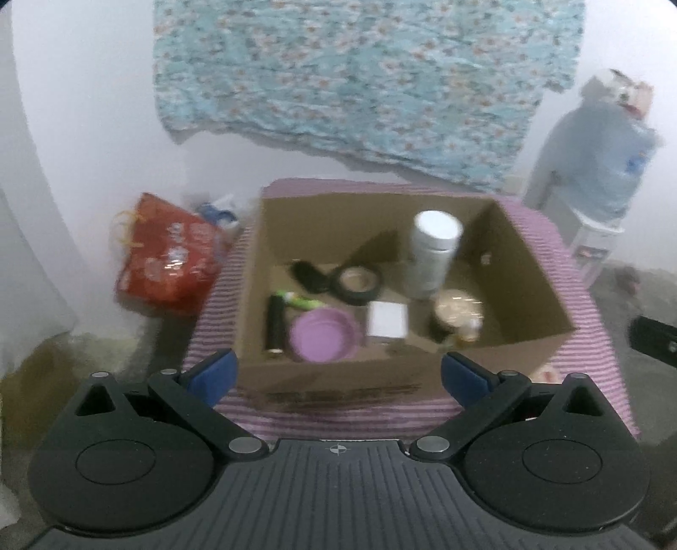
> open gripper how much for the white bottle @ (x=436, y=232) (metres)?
~0.048 m
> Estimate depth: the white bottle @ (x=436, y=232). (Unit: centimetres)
~31.7 cm
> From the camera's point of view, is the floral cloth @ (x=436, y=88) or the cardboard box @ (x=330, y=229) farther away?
the floral cloth
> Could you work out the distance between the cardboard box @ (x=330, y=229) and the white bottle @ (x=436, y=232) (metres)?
~0.130 m
